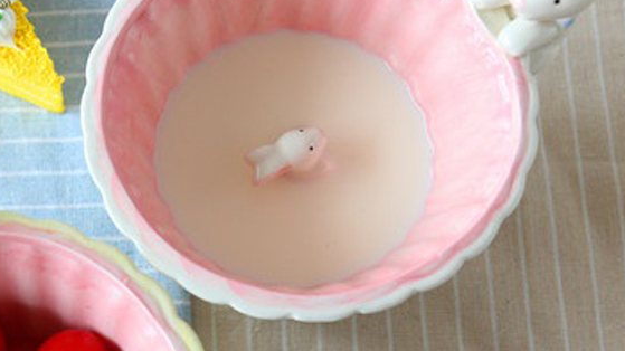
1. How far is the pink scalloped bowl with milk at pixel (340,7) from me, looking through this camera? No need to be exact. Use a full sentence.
In this image, the depth of the pink scalloped bowl with milk at pixel (340,7) is roughly 60 centimeters.
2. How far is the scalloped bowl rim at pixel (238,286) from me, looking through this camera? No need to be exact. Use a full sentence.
In this image, the depth of the scalloped bowl rim at pixel (238,286) is roughly 53 centimeters.
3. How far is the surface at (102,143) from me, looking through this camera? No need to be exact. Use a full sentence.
In this image, the depth of the surface at (102,143) is roughly 54 centimeters.
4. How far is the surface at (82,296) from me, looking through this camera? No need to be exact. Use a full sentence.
In this image, the depth of the surface at (82,296) is roughly 55 centimeters.
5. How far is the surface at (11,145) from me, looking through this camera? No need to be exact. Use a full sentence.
In this image, the depth of the surface at (11,145) is roughly 62 centimeters.
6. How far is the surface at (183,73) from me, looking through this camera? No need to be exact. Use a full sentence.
In this image, the depth of the surface at (183,73) is roughly 61 centimeters.
